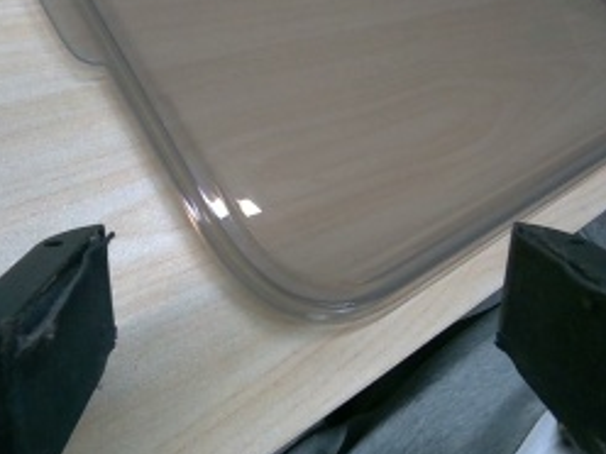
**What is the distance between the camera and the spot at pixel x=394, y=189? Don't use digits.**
eighteen centimetres

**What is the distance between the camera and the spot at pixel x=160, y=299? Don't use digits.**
thirteen centimetres

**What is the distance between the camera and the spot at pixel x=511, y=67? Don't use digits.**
twenty-five centimetres

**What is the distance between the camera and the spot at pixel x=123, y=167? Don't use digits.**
fourteen centimetres

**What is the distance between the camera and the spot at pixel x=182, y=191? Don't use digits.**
fifteen centimetres

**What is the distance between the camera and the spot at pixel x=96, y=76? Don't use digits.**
fifteen centimetres

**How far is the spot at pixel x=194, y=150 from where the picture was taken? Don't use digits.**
fifteen centimetres

